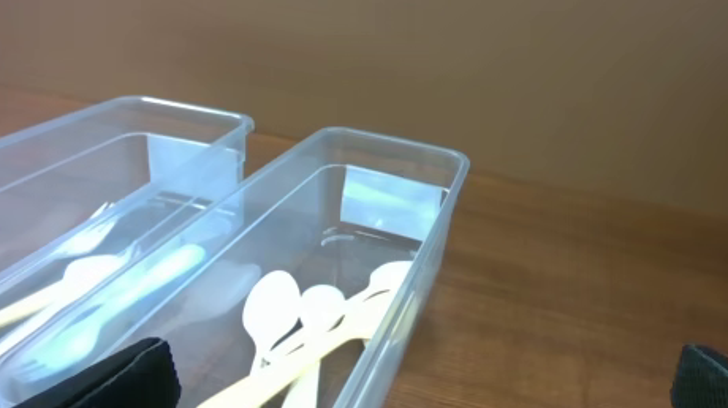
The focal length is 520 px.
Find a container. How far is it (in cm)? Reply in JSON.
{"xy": [141, 155], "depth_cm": 46.2}
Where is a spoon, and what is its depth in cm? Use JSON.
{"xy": [322, 313], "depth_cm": 35.1}
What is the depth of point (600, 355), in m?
0.37
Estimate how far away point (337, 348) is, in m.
0.34
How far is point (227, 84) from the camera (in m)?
0.66
